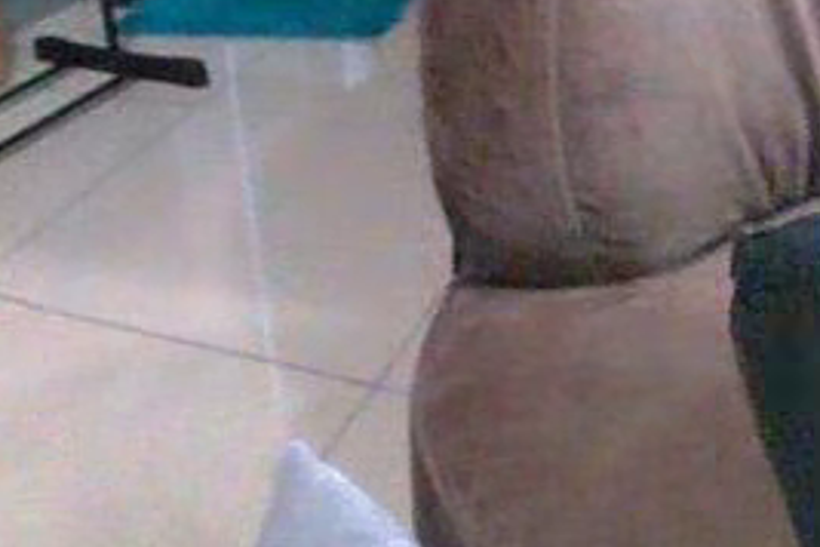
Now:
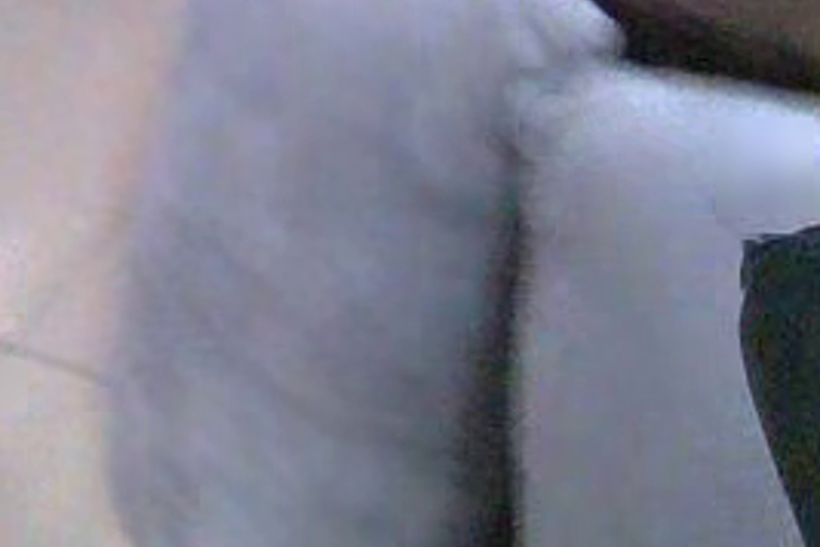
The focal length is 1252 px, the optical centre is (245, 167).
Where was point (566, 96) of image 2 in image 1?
out of view
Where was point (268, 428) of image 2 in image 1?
out of view
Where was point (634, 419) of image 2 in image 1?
out of view
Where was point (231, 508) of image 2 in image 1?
out of view
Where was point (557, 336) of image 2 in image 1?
out of view
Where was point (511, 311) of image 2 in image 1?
out of view
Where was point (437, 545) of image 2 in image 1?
out of view
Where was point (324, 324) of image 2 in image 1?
out of view
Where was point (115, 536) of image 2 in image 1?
out of view
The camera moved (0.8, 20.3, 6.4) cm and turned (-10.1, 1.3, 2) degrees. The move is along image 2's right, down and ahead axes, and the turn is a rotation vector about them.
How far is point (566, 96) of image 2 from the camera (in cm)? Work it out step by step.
Match in image 1: out of view, so can't triangulate
Depth ≈ 41.5 cm
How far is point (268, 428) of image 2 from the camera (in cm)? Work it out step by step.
Match in image 1: out of view, so can't triangulate
Depth ≈ 52.5 cm
